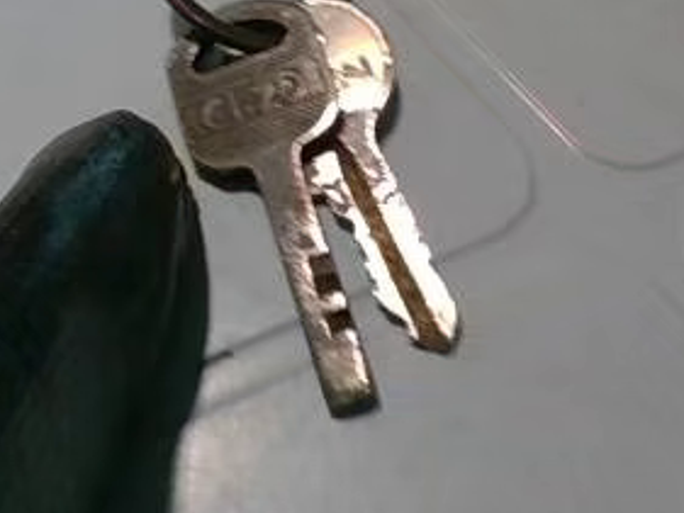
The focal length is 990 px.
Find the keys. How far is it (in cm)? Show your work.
Position in the image: (295, 154)
Edge pixels: (195, 169), (381, 122)
Apparent size = √((381 - 195)² + (169 - 122)²) = 192 px
Physical size ≈ 2.1 cm
Distance from the camera = focal length × physical size / apparent size = 990 × 2.1 / 192 = 10.8 cm
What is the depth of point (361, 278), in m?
0.104
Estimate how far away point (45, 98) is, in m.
0.113
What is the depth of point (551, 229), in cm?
10.8
